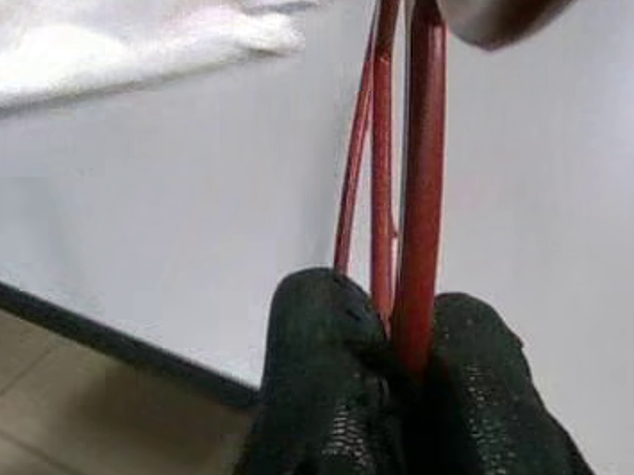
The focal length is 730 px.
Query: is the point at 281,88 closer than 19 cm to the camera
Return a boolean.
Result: False
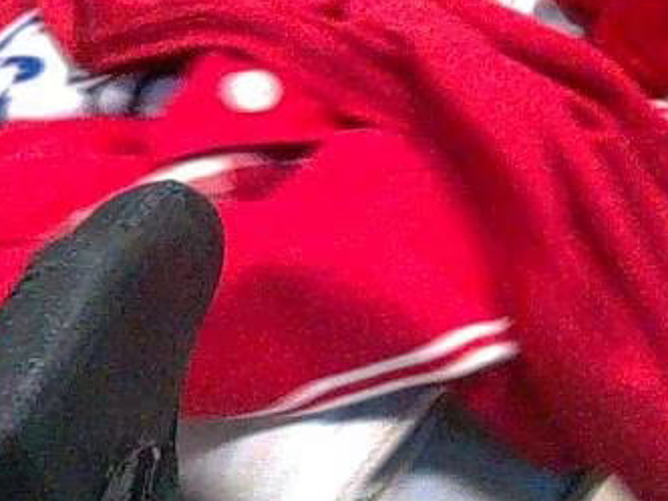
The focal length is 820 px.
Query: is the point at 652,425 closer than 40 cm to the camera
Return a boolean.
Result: True
